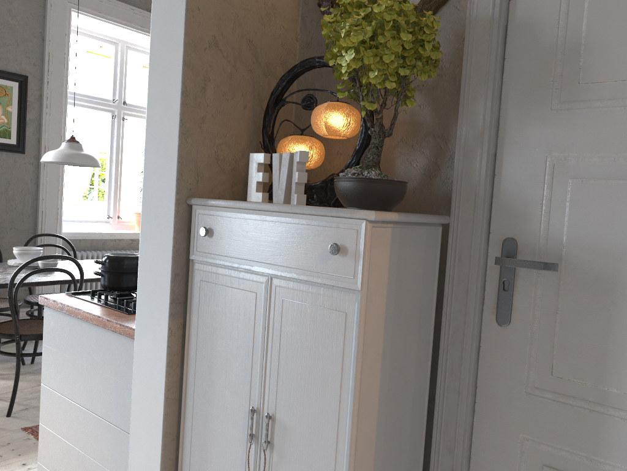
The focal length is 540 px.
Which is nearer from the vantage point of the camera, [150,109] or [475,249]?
[475,249]

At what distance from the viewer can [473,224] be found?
1416 millimetres

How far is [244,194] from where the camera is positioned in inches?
68.9

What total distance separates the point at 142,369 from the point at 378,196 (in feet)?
3.02

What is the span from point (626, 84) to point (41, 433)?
7.81 ft

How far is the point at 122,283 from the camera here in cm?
220

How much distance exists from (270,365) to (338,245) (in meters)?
0.39

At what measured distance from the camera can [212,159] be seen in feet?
5.38

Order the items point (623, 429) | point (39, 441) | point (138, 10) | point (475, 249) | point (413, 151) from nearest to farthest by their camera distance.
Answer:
point (623, 429), point (475, 249), point (413, 151), point (39, 441), point (138, 10)

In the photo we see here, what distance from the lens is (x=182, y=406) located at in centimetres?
160

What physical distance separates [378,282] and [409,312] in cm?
17

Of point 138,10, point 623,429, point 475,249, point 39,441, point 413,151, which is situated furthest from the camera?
point 138,10

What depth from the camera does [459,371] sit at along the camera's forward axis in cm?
144

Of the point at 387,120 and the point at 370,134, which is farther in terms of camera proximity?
the point at 387,120

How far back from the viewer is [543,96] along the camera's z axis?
134 cm

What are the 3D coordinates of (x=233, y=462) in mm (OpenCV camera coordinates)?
(-279, 611, 1463)

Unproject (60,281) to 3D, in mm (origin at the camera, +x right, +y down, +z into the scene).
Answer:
(-1700, 281, 3340)

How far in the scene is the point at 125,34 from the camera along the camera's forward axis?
5.08 metres

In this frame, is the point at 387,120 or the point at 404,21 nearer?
the point at 404,21

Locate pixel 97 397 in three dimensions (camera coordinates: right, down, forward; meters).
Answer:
(-0.85, 0.57, 1.92)

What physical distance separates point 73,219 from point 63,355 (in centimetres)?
339

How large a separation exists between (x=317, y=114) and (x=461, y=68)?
0.42 metres

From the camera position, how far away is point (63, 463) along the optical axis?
2.08 metres
